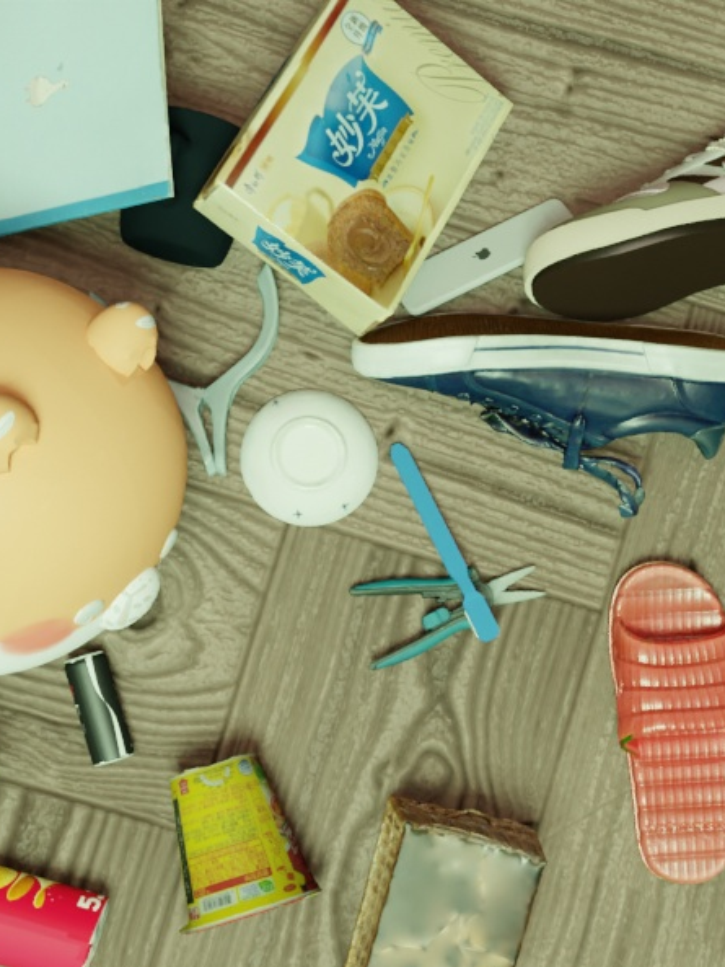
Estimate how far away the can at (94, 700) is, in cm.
110.2
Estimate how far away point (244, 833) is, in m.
1.032
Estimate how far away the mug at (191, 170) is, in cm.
106.9
